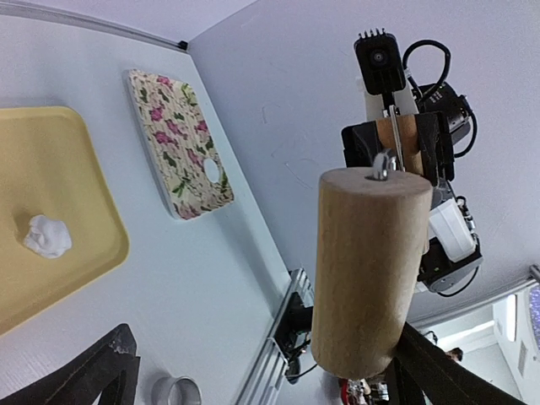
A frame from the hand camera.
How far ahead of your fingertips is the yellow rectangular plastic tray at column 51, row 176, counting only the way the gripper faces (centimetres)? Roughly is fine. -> 20 cm.
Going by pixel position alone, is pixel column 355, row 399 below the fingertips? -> Yes.
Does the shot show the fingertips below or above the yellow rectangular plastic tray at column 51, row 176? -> Below.
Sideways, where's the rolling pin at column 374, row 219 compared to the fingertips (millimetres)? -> Right by 25 mm.
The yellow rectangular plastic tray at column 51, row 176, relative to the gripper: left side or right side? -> Left.
